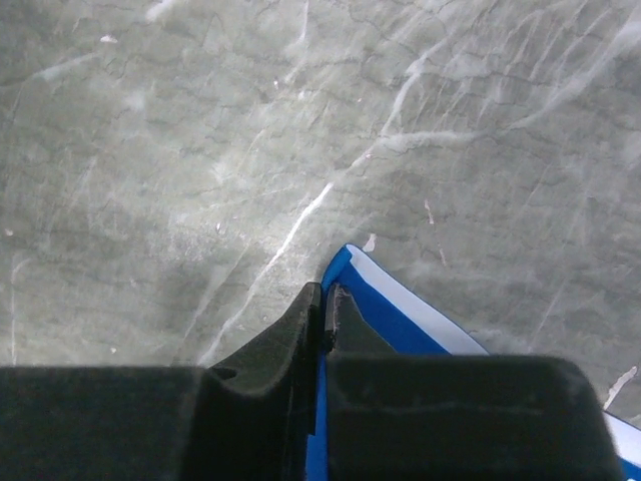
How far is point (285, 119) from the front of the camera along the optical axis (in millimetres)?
141

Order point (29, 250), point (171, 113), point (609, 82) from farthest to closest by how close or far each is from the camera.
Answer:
point (29, 250)
point (171, 113)
point (609, 82)

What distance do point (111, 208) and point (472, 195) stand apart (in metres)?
0.126

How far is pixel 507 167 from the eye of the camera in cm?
13.3

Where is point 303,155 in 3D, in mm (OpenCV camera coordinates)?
(-5, -28, 143)

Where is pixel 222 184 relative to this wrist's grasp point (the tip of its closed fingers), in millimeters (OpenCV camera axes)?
(-36, -37, 1)

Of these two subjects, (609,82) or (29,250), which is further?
(29,250)

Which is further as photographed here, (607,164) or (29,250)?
(29,250)

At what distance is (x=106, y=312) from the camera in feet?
0.569

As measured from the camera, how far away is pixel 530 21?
121 millimetres

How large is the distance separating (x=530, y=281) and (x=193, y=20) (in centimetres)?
13.7

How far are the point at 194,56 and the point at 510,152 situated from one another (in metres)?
0.104

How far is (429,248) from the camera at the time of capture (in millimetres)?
144

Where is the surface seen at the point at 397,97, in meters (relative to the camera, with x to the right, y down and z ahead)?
(0.024, -0.044, 0.133)

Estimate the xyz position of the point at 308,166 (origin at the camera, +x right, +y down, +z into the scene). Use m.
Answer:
(-0.004, -0.024, 0.144)

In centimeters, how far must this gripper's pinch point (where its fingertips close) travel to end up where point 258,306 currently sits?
2.9

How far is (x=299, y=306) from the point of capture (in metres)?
0.121

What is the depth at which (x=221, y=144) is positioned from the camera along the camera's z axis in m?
0.147

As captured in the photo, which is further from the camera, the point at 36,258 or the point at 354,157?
the point at 36,258

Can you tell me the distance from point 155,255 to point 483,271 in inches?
4.60

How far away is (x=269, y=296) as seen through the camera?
0.523 feet

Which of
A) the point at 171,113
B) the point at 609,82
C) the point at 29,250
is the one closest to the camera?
the point at 609,82

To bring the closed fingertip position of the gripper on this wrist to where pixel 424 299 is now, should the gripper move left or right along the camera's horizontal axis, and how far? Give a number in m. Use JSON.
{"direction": "right", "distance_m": 0.033}

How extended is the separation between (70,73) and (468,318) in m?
0.159

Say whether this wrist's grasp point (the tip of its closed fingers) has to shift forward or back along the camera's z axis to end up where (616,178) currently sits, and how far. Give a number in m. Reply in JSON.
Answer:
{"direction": "back", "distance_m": 0.021}

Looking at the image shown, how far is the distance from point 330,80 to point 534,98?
6.2 centimetres

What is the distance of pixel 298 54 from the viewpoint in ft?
0.442
